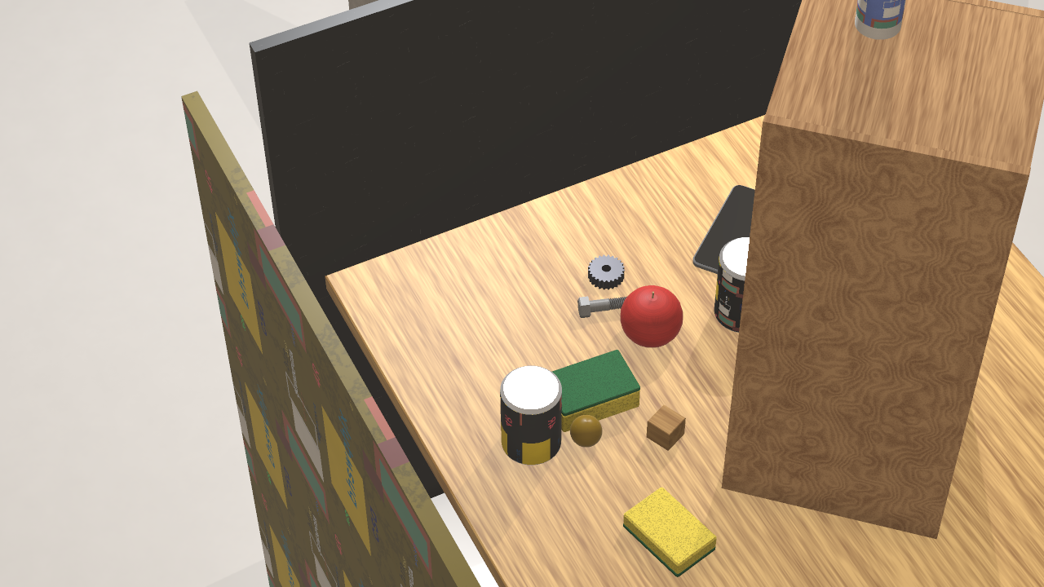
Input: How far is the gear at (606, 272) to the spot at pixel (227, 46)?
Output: 1.74 meters
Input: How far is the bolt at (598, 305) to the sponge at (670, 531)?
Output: 0.37 meters
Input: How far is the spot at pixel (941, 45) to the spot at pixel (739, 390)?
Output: 0.48 meters
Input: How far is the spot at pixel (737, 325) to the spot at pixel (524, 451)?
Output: 0.34 meters
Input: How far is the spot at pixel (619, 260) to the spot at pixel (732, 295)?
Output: 0.18 meters
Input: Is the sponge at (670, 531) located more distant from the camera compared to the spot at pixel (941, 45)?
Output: yep
